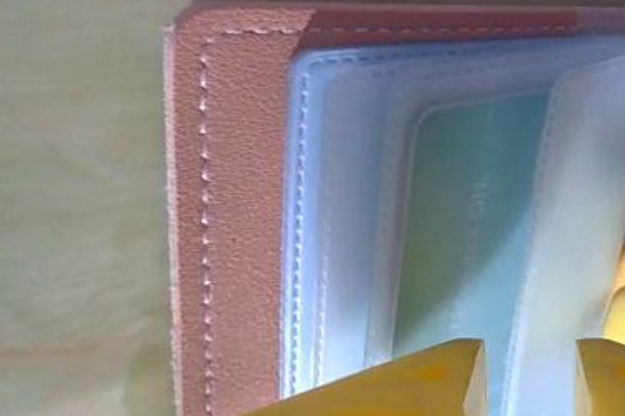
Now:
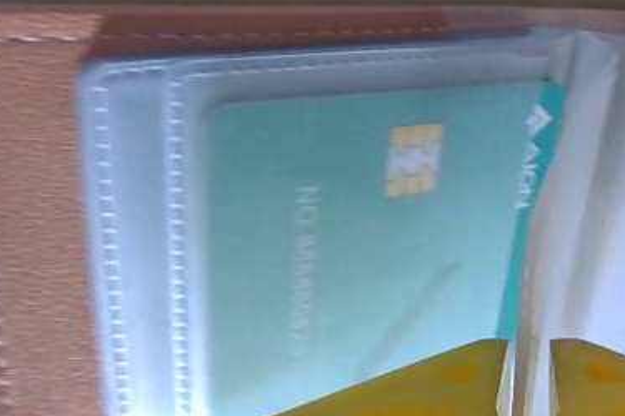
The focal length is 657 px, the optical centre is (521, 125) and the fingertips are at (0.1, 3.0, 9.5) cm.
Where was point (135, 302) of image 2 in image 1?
[311, 266]
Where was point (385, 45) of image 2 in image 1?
[527, 42]
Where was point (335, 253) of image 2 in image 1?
[492, 245]
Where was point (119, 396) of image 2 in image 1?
[291, 356]
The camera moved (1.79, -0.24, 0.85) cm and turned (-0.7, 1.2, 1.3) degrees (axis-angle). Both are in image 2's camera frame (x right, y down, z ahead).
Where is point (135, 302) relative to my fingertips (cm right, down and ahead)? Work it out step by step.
Same point in image 1: (311, 266)
Lens distortion: small
Without the rotation = (311, 266) rotated by (0.7, -1.2, -1.3) degrees = (299, 263)
Disparity in x = 299 − 135 = 164 px
Pixels from centre = 299 − 521 = -222 px
Depth = (focal length × move right − pixels from centre × move ahead) / disparity = (657 × 1.79 − (-222) × 0.85) / 164 = (1176.03 − (-188.7)) / 164 = 1364.73 / 164 = 8.3 cm
Right of the camera = (x − centre x) × depth / focal length = (135 − 521) × 8.3 / 657 = -4.9 cm
Down from the camera = (y − centre y) × depth / focal length = (302 − 125) × 8.3 / 657 = 2.2 cm
Offset = (right, down, depth) − fingertips = (-4.9, 2.2, 8.3) − (0.1, 3.0, 9.5) = (-5.0, -0.8, -1.2) cm
Would the fingertips close on that exact spot? no
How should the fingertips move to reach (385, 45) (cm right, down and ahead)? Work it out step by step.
Same point in image 1: (527, 42)
Lens distortion: small
Without the rotation = (527, 42) rotated by (0.7, -1.2, -1.3) degrees = (511, 34)
Disparity in x = 511 − 385 = 126 px
Pixels from centre = 511 − 521 = -10 px
Depth = (focal length × move right − pixels from centre × move ahead) / disparity = (657 × 1.79 − (-10) × 0.85) / 126 = (1176.03 − (-8.5)) / 126 = 1184.53 / 126 = 9.4 cm
Right of the camera = (x − centre x) × depth / focal length = (385 − 521) × 9.4 / 657 = -1.9 cm
Down from the camera = (y − centre y) × depth / focal length = (45 − 125) × 9.4 / 657 = -1.1 cm
Offset = (right, down, depth) − fingertips = (-1.9, -1.1, 9.4) − (0.1, 3.0, 9.5) = (-2.0, -4.1, -0.1) cm
Would the fingertips close on that exact spot? no
